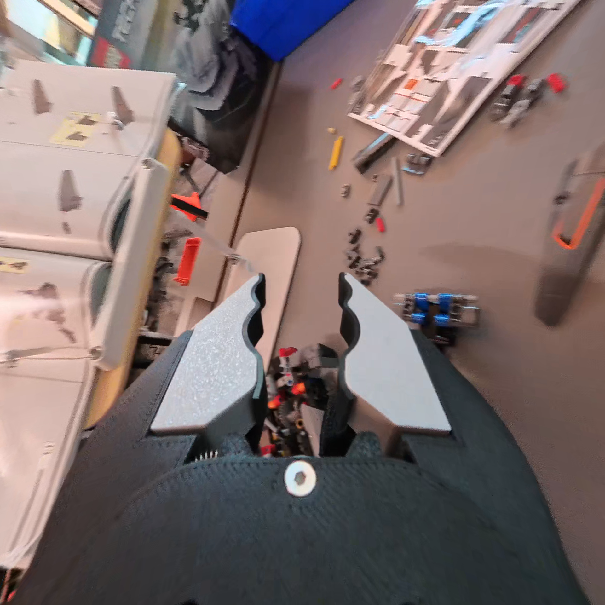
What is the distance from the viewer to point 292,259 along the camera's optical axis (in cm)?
33.9

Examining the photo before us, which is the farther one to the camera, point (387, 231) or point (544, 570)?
point (387, 231)

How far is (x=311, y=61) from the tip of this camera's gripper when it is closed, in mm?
476

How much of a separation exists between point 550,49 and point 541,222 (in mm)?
134

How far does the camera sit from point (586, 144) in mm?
159

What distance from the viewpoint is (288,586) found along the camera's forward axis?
0.123 ft

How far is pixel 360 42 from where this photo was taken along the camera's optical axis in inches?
13.50

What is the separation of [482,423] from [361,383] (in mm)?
30

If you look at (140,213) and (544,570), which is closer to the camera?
(544,570)

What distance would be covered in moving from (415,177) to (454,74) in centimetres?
8.9

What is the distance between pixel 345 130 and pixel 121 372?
372 millimetres

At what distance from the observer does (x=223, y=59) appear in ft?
1.562

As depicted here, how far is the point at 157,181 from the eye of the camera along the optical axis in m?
0.261

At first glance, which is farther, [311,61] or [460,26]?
[311,61]

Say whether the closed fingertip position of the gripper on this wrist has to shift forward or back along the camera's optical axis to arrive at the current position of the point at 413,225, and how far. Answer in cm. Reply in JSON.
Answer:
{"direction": "forward", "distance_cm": 7.7}

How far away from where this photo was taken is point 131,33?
0.391 m

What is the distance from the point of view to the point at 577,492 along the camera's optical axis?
13.1 centimetres

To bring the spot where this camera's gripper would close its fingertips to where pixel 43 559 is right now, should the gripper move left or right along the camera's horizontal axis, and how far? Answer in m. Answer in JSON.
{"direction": "left", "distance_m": 0.044}

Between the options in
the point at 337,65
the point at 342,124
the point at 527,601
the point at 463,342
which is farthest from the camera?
the point at 337,65

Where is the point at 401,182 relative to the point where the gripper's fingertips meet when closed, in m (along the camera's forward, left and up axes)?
(0.096, -0.097, 0.102)

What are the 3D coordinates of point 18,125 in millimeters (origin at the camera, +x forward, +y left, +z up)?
(276, 309, 193)

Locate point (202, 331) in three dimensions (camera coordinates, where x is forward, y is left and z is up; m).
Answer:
(0.091, 0.036, -0.011)

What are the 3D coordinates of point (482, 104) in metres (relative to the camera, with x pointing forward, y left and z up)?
(0.209, -0.148, 0.163)

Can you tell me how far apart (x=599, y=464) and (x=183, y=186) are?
4.619 metres

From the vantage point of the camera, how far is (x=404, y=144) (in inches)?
10.04

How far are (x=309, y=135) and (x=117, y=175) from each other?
0.264m

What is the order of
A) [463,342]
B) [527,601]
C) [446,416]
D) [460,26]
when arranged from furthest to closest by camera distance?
[460,26]
[463,342]
[446,416]
[527,601]
